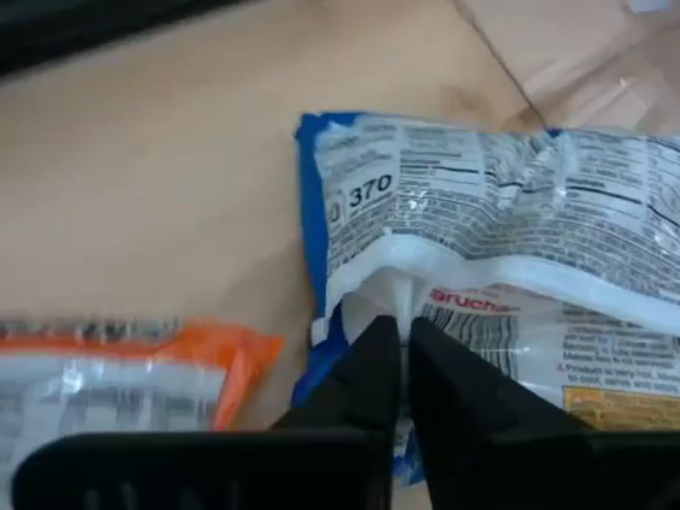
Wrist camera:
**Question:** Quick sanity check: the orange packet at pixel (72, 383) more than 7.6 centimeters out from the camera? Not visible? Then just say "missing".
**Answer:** Yes.

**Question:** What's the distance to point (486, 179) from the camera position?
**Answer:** Roughly 12.0 centimeters from the viewpoint.

